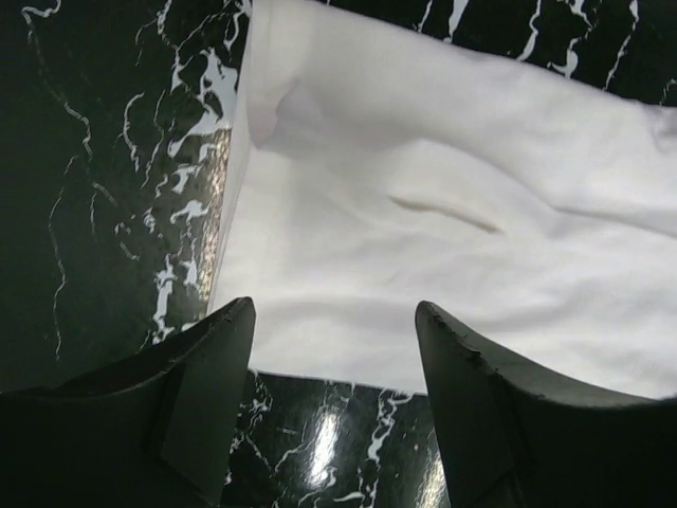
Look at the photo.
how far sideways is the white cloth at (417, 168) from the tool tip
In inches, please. Right: 1.7 in.
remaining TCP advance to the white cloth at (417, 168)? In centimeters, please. 9.9 cm.
